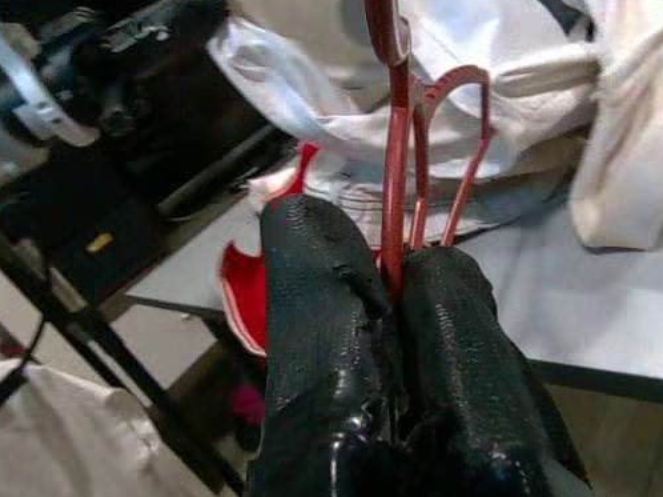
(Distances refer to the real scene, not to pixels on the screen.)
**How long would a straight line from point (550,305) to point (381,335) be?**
roughly 0.246 m

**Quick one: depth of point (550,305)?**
roughly 0.283 m

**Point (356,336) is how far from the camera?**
roughly 0.063 m

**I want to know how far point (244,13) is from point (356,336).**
roughly 0.290 m

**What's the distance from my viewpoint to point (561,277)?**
roughly 0.295 m

